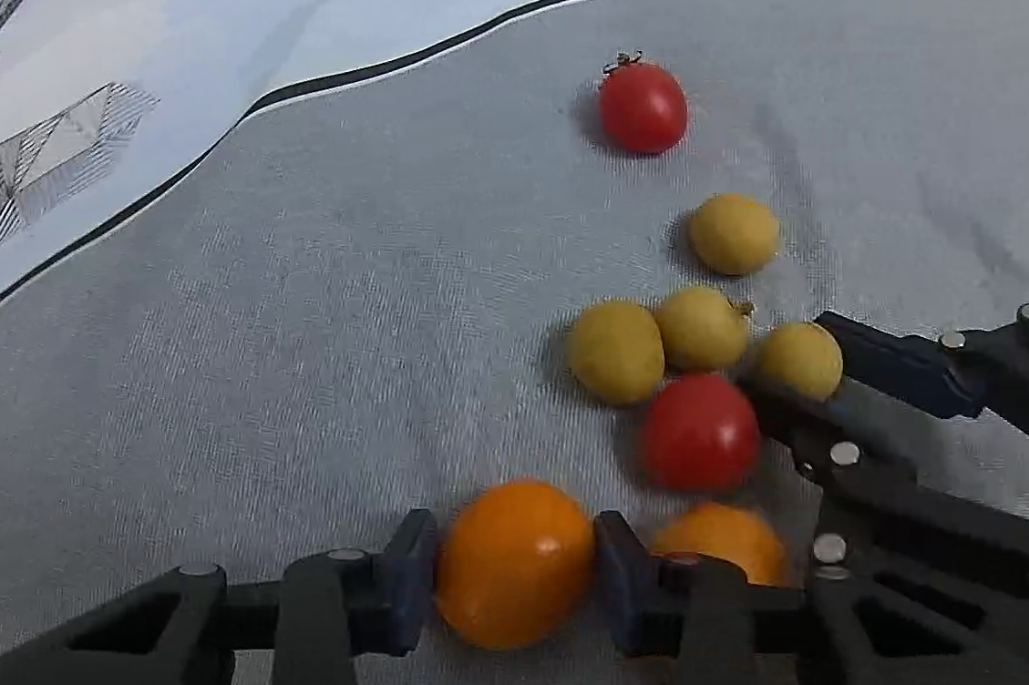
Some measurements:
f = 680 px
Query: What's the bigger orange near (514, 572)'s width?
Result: That'd be about 3 cm.
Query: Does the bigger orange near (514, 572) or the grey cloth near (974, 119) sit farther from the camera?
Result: My answer is the grey cloth.
